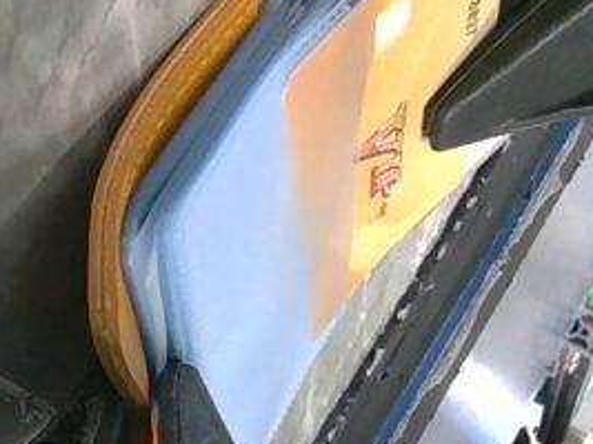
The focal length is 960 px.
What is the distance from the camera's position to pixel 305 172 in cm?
15.7

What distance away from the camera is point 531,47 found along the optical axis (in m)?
0.180

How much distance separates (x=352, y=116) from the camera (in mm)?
162

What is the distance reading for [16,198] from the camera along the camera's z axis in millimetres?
114

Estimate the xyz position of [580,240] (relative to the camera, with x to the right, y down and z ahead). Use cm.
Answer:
(16.6, 1.2, 58.9)

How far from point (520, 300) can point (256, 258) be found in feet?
1.111

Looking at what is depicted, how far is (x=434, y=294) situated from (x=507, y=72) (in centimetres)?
15.0

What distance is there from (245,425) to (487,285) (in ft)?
0.683

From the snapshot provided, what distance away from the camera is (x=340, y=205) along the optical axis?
0.581 ft

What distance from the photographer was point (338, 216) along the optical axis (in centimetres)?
17.9

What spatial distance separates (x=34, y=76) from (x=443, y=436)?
38.1 centimetres

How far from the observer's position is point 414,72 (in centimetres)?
17.4

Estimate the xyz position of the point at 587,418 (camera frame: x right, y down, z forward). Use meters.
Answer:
(0.305, 0.210, 1.047)

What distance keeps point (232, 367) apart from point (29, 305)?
44 mm

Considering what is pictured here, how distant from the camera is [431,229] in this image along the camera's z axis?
0.943 ft

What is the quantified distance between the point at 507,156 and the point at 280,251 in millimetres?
182

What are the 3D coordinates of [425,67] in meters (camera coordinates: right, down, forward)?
(0.022, -0.027, 0.176)

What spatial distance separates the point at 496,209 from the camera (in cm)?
34.7
